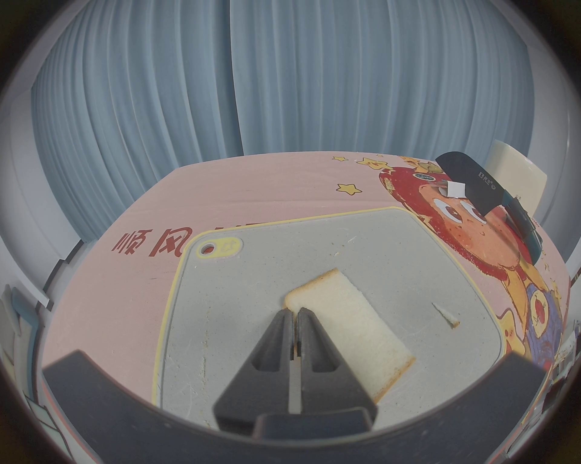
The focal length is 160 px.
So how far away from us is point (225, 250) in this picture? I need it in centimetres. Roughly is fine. 14 centimetres
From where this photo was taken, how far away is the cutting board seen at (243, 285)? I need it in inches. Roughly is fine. 4 inches
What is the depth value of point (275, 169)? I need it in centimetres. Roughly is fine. 30 centimetres
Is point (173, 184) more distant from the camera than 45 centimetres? no
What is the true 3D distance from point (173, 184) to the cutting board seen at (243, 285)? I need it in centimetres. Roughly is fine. 33 centimetres
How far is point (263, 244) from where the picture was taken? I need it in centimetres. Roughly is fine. 14 centimetres
